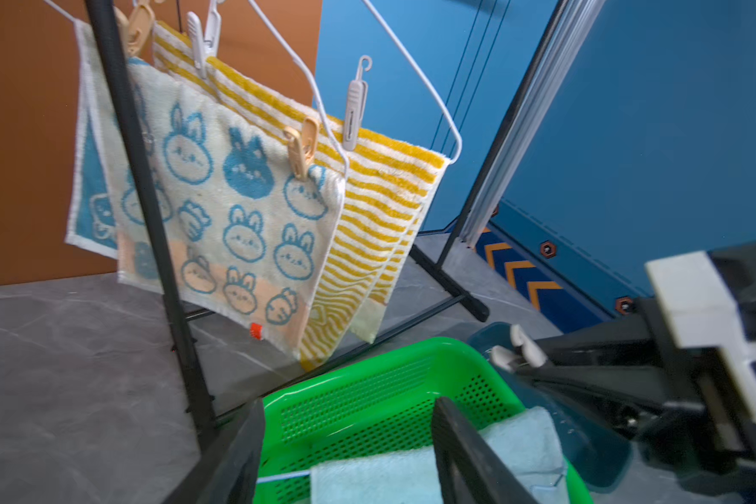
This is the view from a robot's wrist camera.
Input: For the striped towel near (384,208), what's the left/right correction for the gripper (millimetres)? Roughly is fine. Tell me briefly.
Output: Close to 36 mm to the right.
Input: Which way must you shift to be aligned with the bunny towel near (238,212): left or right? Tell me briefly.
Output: For the bunny towel near (238,212), it's left.
